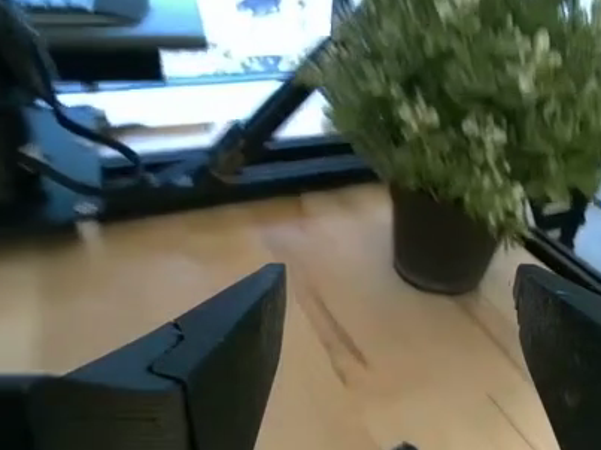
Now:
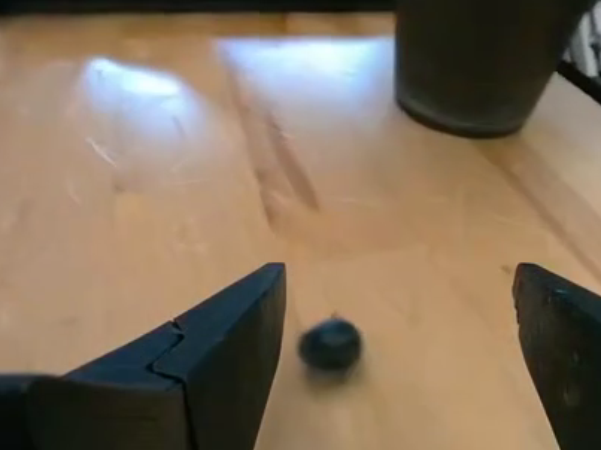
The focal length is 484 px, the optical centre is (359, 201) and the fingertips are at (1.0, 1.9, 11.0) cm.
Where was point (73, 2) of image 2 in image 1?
[151, 210]
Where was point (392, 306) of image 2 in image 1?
[430, 432]
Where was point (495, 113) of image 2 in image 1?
[464, 281]
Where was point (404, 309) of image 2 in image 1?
[439, 436]
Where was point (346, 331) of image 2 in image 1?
out of view
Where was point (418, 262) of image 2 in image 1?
[438, 400]
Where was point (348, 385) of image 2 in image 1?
out of view
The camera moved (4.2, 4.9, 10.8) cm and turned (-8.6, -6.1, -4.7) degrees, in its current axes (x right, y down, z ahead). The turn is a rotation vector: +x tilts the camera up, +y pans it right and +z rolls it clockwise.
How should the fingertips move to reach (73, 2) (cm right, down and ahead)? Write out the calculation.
Same point in image 1: (151, 210)
Lens distortion: small
Corrected for the turn = (151, 210) rotated by (8.6, 6.1, 4.7) degrees = (211, 123)
Parallax in x = 211 − 73 = 138 px
Pixels from centre = 211 − 359 = -148 px
Depth = (focal length × move right − pixels from centre × move ahead) ÷ parallax = (484 × 4.2 − (-148) × 10.8) ÷ 138 = (2032.8 − (-1598.4)) ÷ 138 = 3631.2 ÷ 138 = 26.3 cm
Right of the camera ≈ -15.7 cm
Down from the camera ≈ -11.0 cm
Offset = (right, down, depth) − fingertips = (-15.7, -11.0, 26.3) − (1.0, 1.9, 11.0) = (-16.7, -12.9, 15.3) cm
Between the fingers? no
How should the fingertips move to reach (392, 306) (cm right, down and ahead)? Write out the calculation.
Same point in image 1: (430, 432)
Lens distortion: small
Corrected for the turn = (430, 432) rotated by (8.6, 6.1, 4.7) degrees = (462, 358)
Parallax in x = 462 − 392 = 70 px
Pixels from centre = 462 − 359 = 103 px
Depth = (focal length × move right − pixels from centre × move ahead) ÷ parallax = (484 × 4.2 − 103 × 10.8) ÷ 70 = (2032.8 − 1112.4) ÷ 70 = 920.4 ÷ 70 = 13.1 cm
Right of the camera = (x − centre x) × depth ÷ focal length = (392 − 359) × 13.1 ÷ 484 = 0.9 cm
Down from the camera = (y − centre y) × depth ÷ focal length = (306 − 201) × 13.1 ÷ 484 = 2.8 cm
Offset = (right, down, depth) − fingertips = (0.9, 2.8, 13.1) − (1.0, 1.9, 11.0) = (-0.1, 0.9, 2.1) cm
Between the fingers? no
